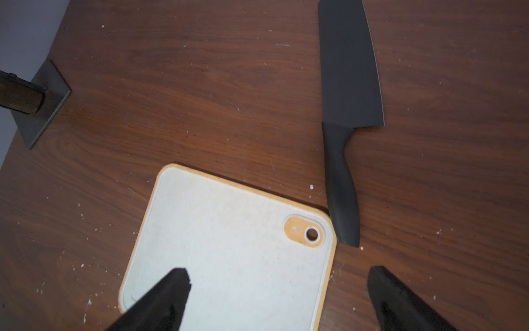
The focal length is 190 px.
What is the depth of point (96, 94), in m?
0.357
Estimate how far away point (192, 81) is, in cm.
29.8
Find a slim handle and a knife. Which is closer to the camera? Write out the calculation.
Slim handle: at (342, 201), depth ≈ 19.0 cm
Knife: at (350, 74), depth ≈ 22.9 cm
Depths: 19.0 < 22.9
Answer: slim handle
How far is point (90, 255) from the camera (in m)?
0.286
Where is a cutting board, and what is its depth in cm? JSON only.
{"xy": [252, 244], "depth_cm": 22.0}
